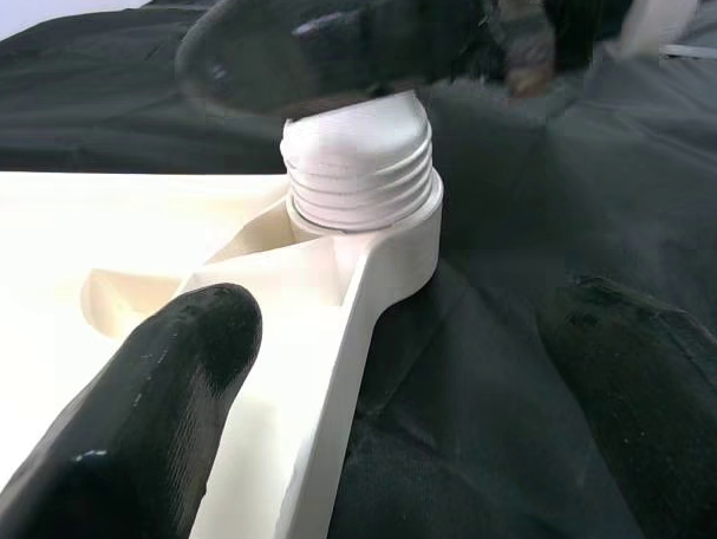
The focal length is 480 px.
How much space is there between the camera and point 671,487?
2.55 inches

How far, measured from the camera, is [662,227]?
0.765ft

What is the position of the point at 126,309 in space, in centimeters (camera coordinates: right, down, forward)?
(-9.6, 1.6, 20.1)

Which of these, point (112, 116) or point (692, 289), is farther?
point (112, 116)

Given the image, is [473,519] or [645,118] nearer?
[473,519]

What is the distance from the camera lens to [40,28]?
50.4 centimetres

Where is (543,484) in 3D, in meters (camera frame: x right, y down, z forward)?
(0.059, 0.069, 0.155)

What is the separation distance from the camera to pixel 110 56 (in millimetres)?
508

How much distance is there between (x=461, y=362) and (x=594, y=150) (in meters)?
0.18

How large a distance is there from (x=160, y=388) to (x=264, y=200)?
16.0cm

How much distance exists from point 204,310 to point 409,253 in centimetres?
11.5

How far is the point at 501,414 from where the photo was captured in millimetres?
174

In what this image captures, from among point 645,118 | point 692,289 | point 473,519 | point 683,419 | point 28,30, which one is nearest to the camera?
point 683,419

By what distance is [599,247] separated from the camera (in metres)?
0.23

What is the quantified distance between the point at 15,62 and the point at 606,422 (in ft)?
2.08

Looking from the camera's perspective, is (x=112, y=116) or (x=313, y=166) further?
(x=112, y=116)

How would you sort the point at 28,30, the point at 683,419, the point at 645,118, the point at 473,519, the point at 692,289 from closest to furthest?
1. the point at 683,419
2. the point at 473,519
3. the point at 692,289
4. the point at 645,118
5. the point at 28,30

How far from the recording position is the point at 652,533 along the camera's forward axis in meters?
0.07

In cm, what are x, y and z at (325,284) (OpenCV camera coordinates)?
(-1.3, 0.6, 18.9)

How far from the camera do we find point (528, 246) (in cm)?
23.5

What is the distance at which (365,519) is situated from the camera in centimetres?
15.0

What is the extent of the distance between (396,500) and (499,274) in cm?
11.2

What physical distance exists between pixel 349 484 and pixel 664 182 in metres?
0.23
